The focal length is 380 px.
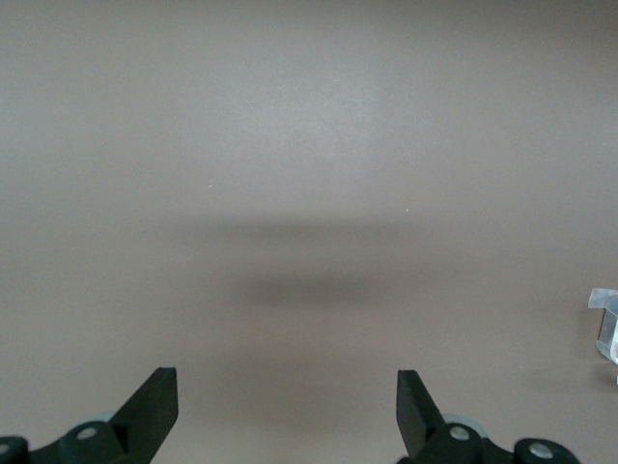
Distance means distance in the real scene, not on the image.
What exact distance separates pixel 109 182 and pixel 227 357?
30.5 centimetres

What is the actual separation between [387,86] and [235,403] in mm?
518

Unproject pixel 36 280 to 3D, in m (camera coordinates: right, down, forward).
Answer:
(-0.403, 0.065, 0.542)

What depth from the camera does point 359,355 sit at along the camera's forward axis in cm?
56.9

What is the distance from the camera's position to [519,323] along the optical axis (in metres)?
0.562

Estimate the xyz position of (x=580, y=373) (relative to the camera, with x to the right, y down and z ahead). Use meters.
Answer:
(0.419, 0.214, 0.578)

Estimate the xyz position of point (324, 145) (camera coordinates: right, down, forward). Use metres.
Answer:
(0.018, -0.123, 0.509)

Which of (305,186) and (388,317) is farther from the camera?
(388,317)

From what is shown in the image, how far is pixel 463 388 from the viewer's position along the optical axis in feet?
1.907

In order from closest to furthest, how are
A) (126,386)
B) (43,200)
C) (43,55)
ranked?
(43,55)
(43,200)
(126,386)

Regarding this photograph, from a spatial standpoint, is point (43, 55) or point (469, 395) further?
point (469, 395)

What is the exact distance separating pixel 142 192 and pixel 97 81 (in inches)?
6.08

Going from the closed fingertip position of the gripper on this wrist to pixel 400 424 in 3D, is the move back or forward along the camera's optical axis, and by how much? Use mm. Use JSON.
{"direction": "back", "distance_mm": 21}

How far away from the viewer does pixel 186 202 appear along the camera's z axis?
52.2 cm

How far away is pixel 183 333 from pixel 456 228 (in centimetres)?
42.9

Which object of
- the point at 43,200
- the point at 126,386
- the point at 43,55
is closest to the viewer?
the point at 43,55

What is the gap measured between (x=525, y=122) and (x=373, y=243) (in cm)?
26.4

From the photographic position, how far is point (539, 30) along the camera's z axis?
48.3cm

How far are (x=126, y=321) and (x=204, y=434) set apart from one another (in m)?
0.220

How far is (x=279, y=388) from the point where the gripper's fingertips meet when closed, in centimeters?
45.1

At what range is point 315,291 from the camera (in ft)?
1.801

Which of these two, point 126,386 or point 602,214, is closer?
point 602,214

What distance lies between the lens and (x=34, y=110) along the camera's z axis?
49.7 cm

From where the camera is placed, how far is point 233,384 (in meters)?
0.577

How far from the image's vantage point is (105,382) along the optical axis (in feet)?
1.884

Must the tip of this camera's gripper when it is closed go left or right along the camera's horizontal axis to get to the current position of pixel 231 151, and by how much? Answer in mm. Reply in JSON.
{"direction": "left", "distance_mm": 100}

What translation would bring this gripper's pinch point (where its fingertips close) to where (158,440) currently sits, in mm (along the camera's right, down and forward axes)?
(-44, 11, -32)
